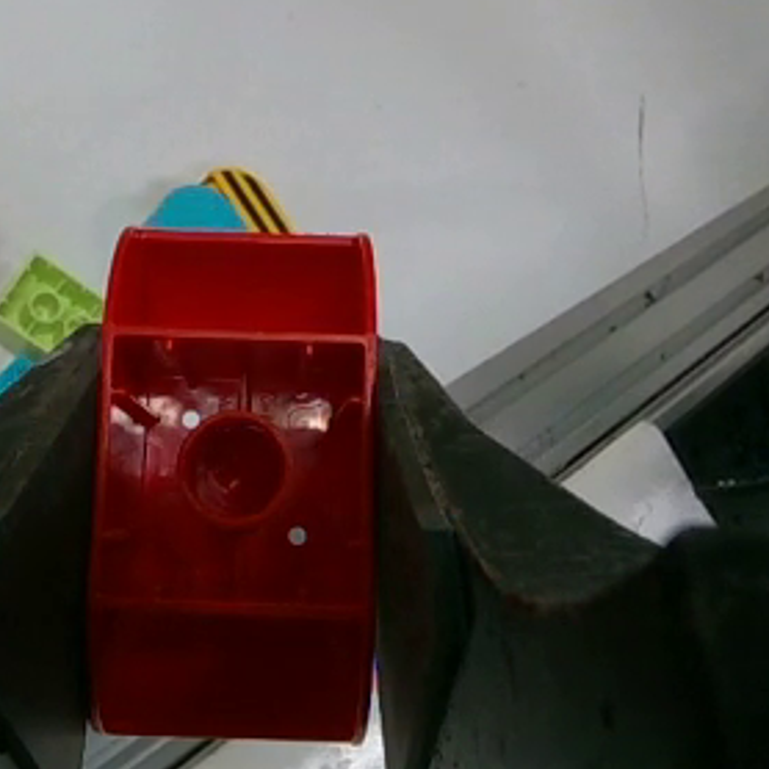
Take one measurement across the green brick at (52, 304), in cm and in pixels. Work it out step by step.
Actual size ≈ 3.5 cm
Edge pixels: (17, 350), (73, 279)
Size in the image = √((73 - 17)² + (350 - 279)²) = 90 px
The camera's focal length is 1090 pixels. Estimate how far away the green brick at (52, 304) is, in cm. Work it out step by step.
Distance from the camera = focal length · actual size / size in the image = 1090 · 3.5 / 90 = 42.4 cm
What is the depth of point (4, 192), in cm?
44.1
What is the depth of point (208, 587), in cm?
12.5
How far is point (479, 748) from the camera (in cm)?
6.7
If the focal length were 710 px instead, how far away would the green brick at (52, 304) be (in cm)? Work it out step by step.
Distance from the camera = focal length · actual size / size in the image = 710 · 3.5 / 90 = 27.6 cm
